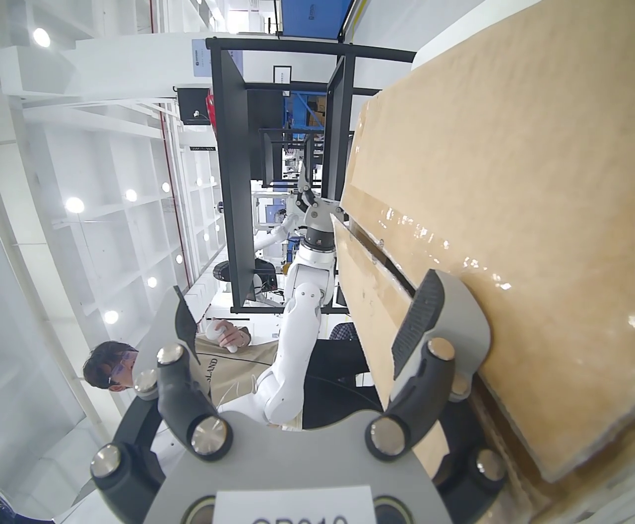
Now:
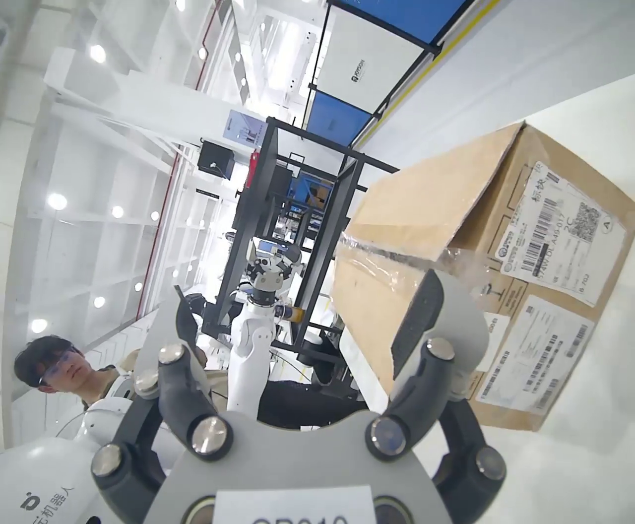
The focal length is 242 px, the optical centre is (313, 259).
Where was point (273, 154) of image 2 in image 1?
[236, 84]
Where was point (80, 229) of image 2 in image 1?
[107, 223]
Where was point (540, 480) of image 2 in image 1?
out of view
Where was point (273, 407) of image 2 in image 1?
[320, 365]
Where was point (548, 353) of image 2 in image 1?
out of view
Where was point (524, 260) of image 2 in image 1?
out of view
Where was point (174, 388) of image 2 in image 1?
on the gripper
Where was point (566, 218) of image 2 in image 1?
out of view
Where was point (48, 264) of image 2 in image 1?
[94, 262]
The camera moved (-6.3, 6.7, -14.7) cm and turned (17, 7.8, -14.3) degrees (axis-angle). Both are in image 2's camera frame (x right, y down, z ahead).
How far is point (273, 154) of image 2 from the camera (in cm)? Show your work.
Match in image 1: (236, 84)
Lens distortion: too large to triangulate
Estimated depth ≈ 95.4 cm
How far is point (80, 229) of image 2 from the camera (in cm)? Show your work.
Match in image 1: (107, 223)
Lens distortion: too large to triangulate
Estimated depth ≈ 348.6 cm
